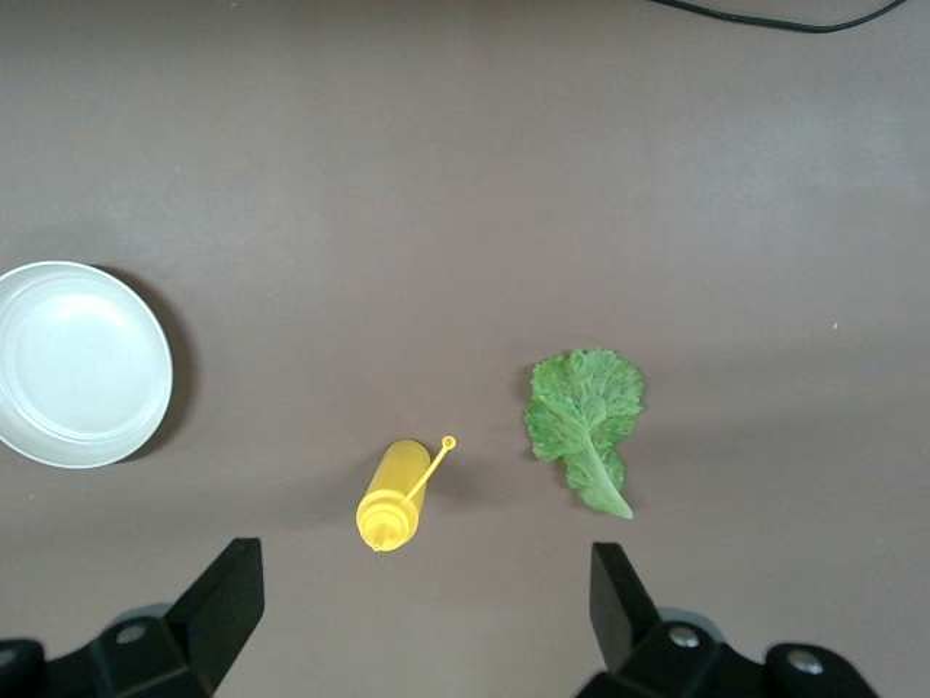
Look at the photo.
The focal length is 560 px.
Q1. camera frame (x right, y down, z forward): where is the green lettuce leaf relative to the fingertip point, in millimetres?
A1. (120, -3, 376)

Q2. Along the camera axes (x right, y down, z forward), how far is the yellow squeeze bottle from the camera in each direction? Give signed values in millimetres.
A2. (-57, 114, 423)

